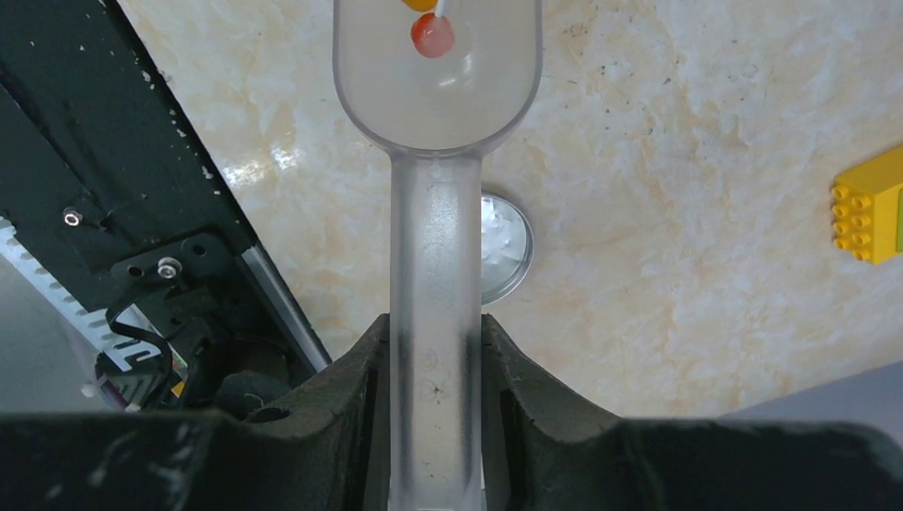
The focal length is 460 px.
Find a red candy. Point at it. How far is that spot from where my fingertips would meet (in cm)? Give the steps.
Where the fingertips would meet: pixel (439, 322), depth ≈ 14.9 cm
Red candy: pixel (430, 31), depth ≈ 11.5 cm
Ahead = object depth - fingertip depth = 11.5 - 14.9 = -3.4 cm
Right of the fingertips ≈ -0.1 cm
Down from the fingertips ≈ -7.7 cm
Distance = √(ahead² + right² + down²) = √((-3.4)² + (-0.1)² + (-7.7)²) = 8.4 cm
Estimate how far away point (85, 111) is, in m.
0.227
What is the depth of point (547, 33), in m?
0.242
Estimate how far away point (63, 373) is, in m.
0.308
